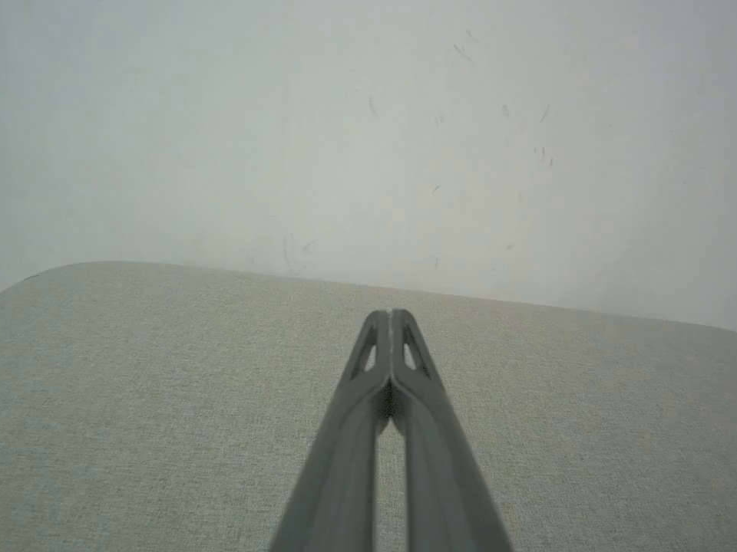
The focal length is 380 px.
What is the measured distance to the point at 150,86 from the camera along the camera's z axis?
0.552 m

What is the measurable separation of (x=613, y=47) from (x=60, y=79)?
2.619 ft

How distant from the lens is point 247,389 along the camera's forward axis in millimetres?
304

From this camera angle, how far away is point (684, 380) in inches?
14.97

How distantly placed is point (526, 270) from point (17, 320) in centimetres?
68.8

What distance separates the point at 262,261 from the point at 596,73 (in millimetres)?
607

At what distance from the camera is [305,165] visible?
0.599 meters

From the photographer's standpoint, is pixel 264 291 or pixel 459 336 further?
pixel 264 291

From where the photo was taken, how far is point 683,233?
64.1 centimetres

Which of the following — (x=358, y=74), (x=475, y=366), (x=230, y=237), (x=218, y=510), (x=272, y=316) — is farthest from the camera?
(x=230, y=237)

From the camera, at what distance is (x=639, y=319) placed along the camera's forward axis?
522 millimetres

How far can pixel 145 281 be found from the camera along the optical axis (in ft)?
1.534

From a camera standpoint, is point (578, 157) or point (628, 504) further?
point (578, 157)

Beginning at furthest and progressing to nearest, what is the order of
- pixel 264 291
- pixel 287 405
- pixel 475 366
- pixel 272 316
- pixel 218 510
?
pixel 264 291, pixel 272 316, pixel 475 366, pixel 287 405, pixel 218 510

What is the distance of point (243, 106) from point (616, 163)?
1.945ft

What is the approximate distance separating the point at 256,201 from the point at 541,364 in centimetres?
48.2

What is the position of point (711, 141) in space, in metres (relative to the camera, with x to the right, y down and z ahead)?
(0.570, -0.225, 0.569)

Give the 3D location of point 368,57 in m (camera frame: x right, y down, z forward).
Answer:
(-0.001, -0.310, 0.531)

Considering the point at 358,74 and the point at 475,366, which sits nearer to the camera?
the point at 475,366

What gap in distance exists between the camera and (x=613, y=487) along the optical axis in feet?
0.831

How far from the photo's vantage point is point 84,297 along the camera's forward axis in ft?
1.373

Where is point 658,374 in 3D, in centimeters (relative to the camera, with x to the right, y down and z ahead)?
(31.2, 10.7, 38.4)

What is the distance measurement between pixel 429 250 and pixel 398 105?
0.791ft
